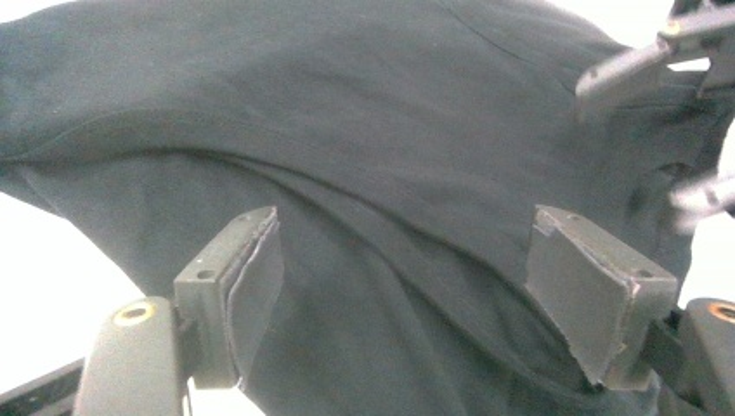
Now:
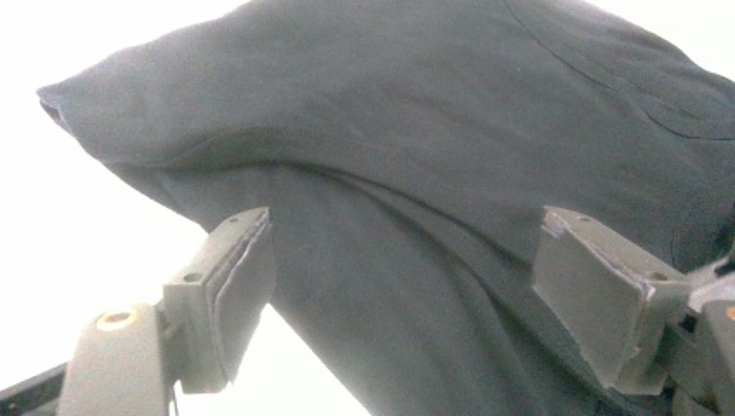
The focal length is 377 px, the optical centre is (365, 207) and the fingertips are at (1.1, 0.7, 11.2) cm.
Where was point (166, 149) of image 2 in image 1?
[26, 138]
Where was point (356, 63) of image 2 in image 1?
[259, 41]
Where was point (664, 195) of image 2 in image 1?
[581, 162]
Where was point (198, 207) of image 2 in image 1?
[68, 202]
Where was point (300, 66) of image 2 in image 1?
[197, 47]
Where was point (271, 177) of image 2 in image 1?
[161, 167]
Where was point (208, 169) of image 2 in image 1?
[83, 159]
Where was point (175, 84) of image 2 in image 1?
[44, 67]
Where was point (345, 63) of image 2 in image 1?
[247, 41]
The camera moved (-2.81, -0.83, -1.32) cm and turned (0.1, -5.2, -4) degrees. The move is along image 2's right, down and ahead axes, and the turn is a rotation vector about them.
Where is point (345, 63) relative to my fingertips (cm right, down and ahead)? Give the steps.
Same point in image 1: (247, 41)
Lens distortion: small
Corrected for the turn = (247, 41) rotated by (-0.1, 5.2, 4) degrees = (295, 39)
Shift in x = 295 − 345 = -50 px
Pixels from centre = 295 − 365 = -70 px
Depth = (focal length × move right − pixels from centre × move ahead) / shift = (377 × (-2.81) − (-70) × (-1.32)) / (-50) = (-1059.37 − 92.4) / (-50) = -1151.77 / (-50) = 23.0 cm
Right of the camera = (x − centre x) × depth / focal length = (345 − 365) × 23.0 / 377 = -1.2 cm
Down from the camera = (y − centre y) × depth / focal length = (63 − 207) × 23.0 / 377 = -8.8 cm
From the fingertips = (right, down, depth) − fingertips = (-1.2, -8.8, 23.0) − (1.1, 0.7, 11.2) = (-2.3, -9.5, 11.8) cm
Would closing now pinch that exact spot? no
